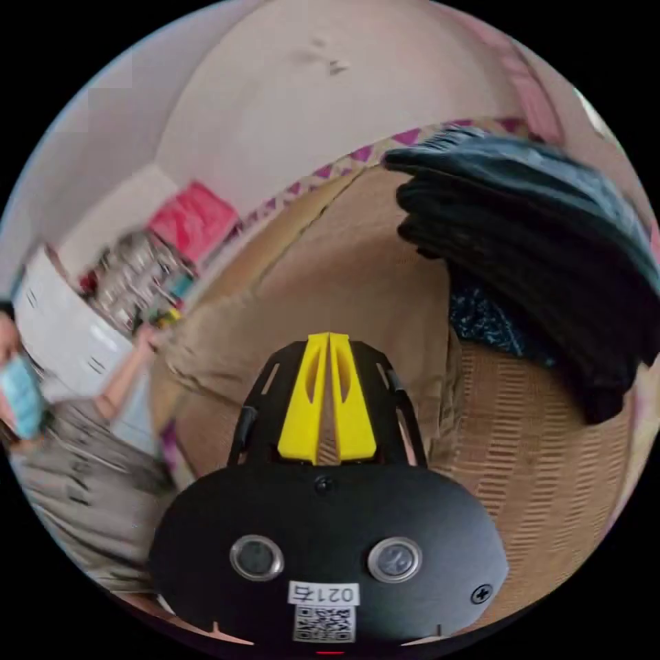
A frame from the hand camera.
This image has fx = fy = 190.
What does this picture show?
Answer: A fisheye view from a black gripper with yellow fingers shows brown fabric and a pile of dark clothes on a woven mat, with a person in a face mask at the left.
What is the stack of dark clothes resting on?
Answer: A brown woven mat
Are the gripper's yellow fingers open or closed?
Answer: Nearly closed
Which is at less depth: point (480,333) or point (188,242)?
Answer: point (480,333)
